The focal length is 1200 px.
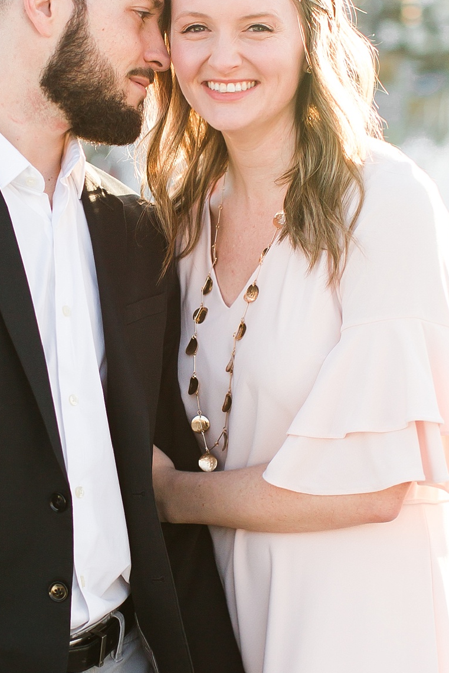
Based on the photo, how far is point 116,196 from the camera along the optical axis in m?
1.95

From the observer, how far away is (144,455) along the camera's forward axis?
172 centimetres

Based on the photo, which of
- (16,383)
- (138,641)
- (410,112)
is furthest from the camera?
(410,112)

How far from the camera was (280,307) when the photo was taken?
1.85 meters

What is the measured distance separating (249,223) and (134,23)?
1.29 feet

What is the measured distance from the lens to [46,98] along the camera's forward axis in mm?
1732

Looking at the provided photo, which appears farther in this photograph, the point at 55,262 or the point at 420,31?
the point at 420,31

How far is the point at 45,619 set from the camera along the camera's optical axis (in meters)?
1.60

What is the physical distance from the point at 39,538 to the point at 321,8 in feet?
3.03

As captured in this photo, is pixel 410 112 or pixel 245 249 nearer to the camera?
pixel 245 249

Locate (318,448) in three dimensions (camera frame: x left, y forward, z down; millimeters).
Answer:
(-136, 1758, 161)

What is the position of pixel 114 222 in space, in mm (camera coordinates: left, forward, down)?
(173, 1878, -180)

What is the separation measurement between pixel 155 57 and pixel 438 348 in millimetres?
618

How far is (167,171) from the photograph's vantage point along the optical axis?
2155 mm

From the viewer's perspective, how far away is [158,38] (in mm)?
1849

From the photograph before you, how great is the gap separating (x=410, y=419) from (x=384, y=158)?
1.37ft

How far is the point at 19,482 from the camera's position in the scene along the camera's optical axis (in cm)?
159

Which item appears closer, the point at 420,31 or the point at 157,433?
the point at 157,433

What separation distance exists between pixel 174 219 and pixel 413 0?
20.3 m

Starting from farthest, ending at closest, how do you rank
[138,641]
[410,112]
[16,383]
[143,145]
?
[410,112]
[143,145]
[138,641]
[16,383]

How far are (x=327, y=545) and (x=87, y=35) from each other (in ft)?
2.76

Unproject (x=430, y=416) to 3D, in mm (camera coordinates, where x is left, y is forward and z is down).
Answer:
(-296, 1763, 114)

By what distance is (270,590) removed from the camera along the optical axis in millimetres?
1873
